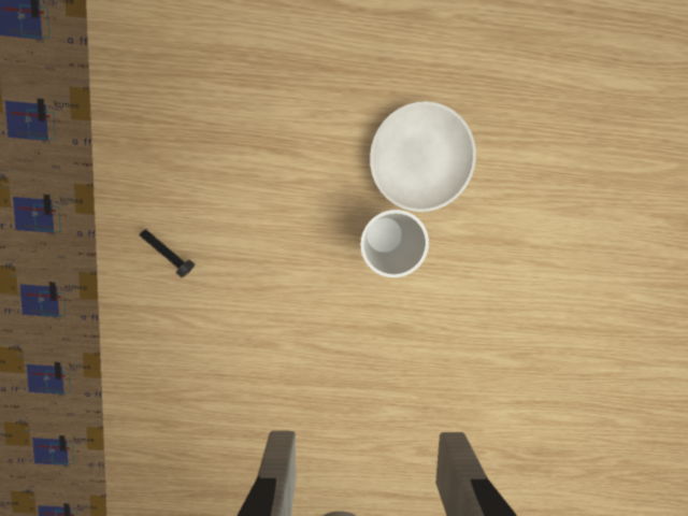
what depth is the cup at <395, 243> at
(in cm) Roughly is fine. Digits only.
44
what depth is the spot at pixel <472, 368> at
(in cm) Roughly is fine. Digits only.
48
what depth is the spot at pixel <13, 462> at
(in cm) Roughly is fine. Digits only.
142
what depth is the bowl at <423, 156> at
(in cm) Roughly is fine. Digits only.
42
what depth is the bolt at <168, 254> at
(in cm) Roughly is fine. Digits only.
42
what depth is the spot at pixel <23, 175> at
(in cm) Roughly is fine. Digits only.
122
